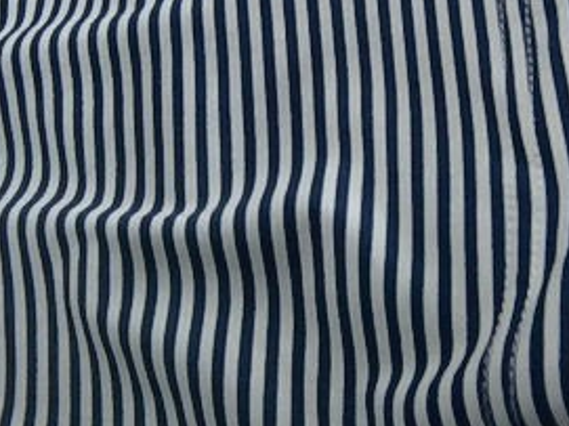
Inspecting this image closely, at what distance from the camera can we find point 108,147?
267 millimetres

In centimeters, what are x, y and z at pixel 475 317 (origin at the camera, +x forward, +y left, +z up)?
(22.2, -4.3, -2.3)

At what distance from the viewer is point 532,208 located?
0.224 meters

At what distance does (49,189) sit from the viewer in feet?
0.892

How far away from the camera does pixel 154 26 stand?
10.62 inches

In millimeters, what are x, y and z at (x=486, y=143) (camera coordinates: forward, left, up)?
(234, -49, 17)

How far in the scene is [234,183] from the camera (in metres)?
0.255

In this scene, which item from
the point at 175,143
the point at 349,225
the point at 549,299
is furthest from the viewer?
the point at 175,143

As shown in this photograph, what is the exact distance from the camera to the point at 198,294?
0.248 meters

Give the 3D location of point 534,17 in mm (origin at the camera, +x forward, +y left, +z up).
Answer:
(237, -62, 48)

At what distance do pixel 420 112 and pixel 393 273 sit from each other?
0.043 metres

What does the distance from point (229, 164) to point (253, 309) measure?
39 mm

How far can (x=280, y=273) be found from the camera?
0.243m

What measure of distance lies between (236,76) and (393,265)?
69 millimetres

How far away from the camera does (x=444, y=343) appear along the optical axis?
8.80 inches

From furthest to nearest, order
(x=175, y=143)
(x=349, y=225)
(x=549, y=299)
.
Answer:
(x=175, y=143) → (x=349, y=225) → (x=549, y=299)

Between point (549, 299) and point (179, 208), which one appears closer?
point (549, 299)

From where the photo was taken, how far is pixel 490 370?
0.214 m

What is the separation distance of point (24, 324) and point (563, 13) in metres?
0.160

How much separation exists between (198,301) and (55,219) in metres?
0.046

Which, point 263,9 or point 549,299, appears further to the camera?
point 263,9
